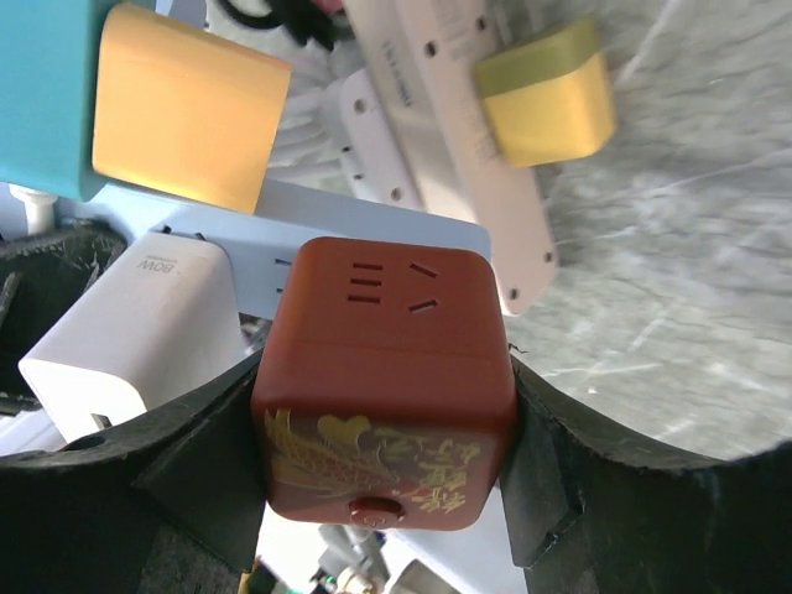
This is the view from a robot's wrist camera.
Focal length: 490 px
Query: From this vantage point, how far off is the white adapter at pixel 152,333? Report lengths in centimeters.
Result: roughly 12.7 centimeters
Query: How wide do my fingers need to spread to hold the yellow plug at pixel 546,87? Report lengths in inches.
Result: roughly 1.8 inches
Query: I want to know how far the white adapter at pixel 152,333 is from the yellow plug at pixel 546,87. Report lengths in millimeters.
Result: roughly 149 millimeters
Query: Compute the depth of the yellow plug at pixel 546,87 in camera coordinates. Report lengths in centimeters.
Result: roughly 17.0 centimeters
